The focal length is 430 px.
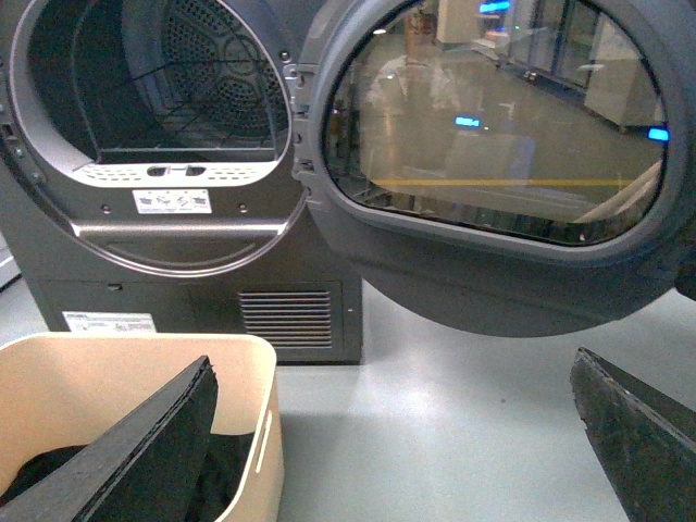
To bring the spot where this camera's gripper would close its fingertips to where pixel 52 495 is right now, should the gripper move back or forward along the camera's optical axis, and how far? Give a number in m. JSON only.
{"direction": "back", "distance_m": 0.039}

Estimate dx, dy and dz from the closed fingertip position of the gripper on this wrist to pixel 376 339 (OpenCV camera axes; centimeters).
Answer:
(5.4, 14.0, 85.6)

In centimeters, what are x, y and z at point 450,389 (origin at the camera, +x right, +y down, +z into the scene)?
(19.2, 23.2, 81.2)

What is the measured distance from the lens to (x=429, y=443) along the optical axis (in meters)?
0.701

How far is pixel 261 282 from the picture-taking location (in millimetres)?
745

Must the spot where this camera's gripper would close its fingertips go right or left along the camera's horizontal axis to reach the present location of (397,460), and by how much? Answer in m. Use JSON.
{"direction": "right", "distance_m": 0.068}

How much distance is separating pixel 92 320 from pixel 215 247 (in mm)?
289

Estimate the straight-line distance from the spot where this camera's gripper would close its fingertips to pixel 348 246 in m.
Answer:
0.484

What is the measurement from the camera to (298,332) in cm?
80.3

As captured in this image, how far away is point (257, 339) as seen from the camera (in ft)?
1.969

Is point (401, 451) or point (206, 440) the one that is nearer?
point (206, 440)

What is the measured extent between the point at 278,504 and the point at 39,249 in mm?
560

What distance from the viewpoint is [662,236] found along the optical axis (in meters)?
0.387

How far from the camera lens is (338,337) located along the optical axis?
803mm

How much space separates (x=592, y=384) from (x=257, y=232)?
63.8 centimetres

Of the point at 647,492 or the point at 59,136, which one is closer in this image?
the point at 647,492

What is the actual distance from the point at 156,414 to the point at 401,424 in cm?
71.7

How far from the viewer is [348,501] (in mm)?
608

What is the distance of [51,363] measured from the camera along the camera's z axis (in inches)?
24.25

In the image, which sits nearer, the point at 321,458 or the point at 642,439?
the point at 642,439

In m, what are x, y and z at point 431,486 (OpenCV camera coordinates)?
(0.121, 0.323, 0.630)

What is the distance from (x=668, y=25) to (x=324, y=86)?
1.011 ft

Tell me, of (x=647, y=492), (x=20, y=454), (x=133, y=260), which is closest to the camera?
(x=647, y=492)

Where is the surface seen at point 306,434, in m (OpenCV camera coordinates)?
(-0.071, 0.284, 0.728)

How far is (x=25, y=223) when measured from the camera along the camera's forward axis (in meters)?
0.688

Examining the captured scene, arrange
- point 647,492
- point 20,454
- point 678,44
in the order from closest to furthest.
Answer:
point 647,492, point 678,44, point 20,454

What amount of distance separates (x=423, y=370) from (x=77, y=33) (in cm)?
83.0
